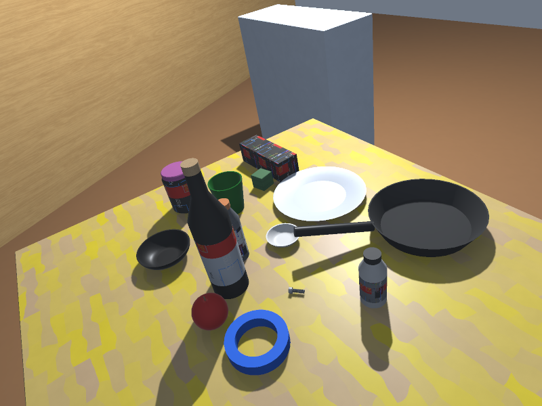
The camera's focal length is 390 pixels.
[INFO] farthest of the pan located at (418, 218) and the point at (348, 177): point at (348, 177)
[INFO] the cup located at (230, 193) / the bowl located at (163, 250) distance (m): 0.21
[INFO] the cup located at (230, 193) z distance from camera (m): 0.95
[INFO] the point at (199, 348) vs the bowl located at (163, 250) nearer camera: point at (199, 348)
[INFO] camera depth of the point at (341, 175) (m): 1.04
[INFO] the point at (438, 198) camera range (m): 0.90
